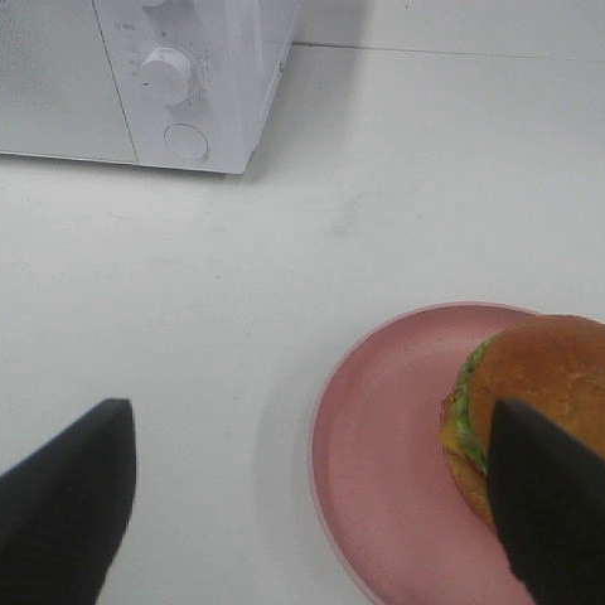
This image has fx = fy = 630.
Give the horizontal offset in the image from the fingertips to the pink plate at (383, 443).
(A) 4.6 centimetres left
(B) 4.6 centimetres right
B
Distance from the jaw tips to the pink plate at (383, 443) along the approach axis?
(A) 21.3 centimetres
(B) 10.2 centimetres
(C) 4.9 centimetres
A
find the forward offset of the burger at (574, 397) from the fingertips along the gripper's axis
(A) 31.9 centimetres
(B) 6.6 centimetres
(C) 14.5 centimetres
C
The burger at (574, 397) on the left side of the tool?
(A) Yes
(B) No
B
